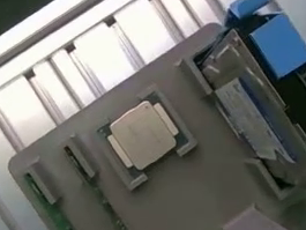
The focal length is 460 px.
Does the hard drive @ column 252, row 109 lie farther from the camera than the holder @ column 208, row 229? No
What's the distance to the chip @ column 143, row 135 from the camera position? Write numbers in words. Thirty-five centimetres
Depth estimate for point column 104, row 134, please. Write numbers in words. Thirty-five centimetres
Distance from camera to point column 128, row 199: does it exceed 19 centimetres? Yes
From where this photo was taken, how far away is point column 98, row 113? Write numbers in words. Thirty-seven centimetres
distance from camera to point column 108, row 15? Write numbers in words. Thirty-eight centimetres
